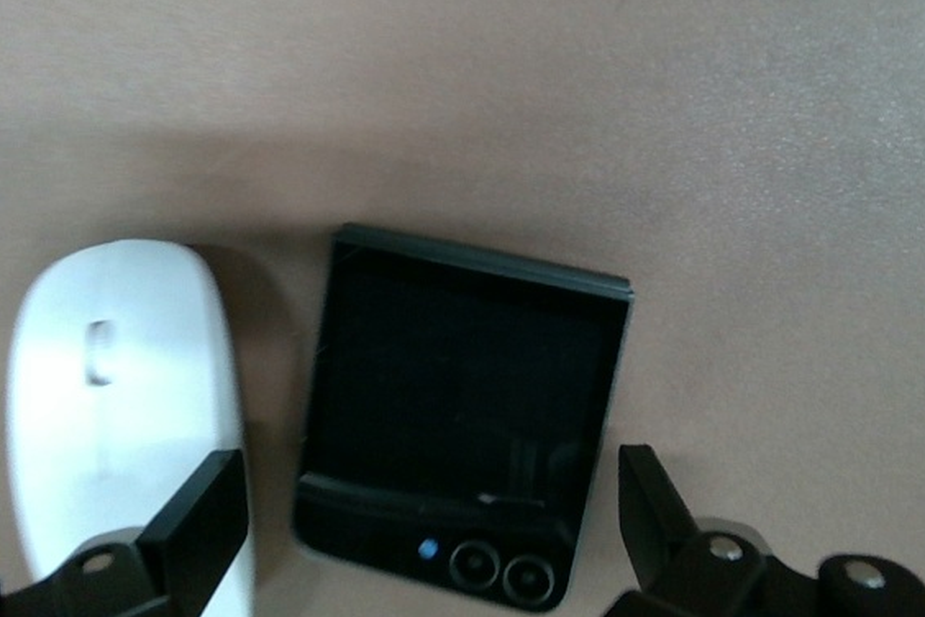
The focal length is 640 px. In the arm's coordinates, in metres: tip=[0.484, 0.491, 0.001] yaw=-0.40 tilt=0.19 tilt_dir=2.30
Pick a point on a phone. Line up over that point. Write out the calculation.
Phone: at (463, 407)
Going straight down, the gripper lands at: (433, 460)
Gap right in the image ≈ 0.011 m
Gap up in the image ≈ 0.019 m
Image right, in the arm's axes = (cos(yaw), sin(yaw)) = (cos(-0.40), sin(-0.40)) = (0.921, -0.389)
Image up, in the arm's axes = (-sin(yaw), cos(yaw)) = (0.389, 0.921)
Move = gap right * image right + gap up * image up = 0.011 * (0.921, -0.389) + 0.019 * (0.389, 0.921) = (0.018, 0.013) m
New position = tip + move = (0.484, 0.491) + (0.018, 0.013) = (0.502, 0.504) m
Length of the move = sqrt(0.018^2 + 0.013^2) = 0.022 m
Lined up before the move (within 0.02 m)? 0.022 >= 0.02, so no
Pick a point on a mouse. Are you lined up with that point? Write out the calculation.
Mouse: at (118, 407)
Going straight down, the gripper lands at: (433, 460)
Gap right in the image ≈ -0.070 m
Gap up in the image ≈ 0.019 m
Image right, in the arm's axes = (cos(yaw), sin(yaw)) = (cos(-0.40), sin(-0.40)) = (0.921, -0.389)
Image up, in the arm's axes = (-sin(yaw), cos(yaw)) = (0.389, 0.921)
Move = gap right * image right + gap up * image up = -0.070 * (0.921, -0.389) + 0.019 * (0.389, 0.921) = (-0.057, 0.045) m
New position = tip + move = (0.484, 0.491) + (-0.057, 0.045) = (0.427, 0.536) m
Length of the move = sqrt((-0.057)^2 + 0.045^2) = 0.073 m
Lined up (within 0.02 m)? 0.073 >= 0.02, so no
